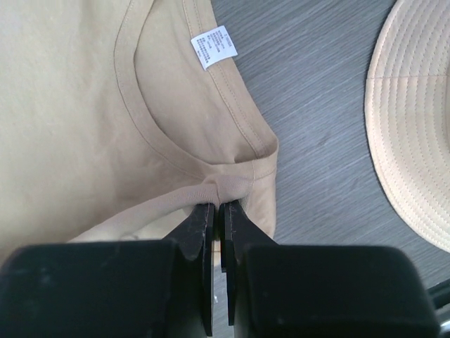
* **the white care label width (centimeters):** 3
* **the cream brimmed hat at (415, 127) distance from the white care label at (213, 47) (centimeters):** 18
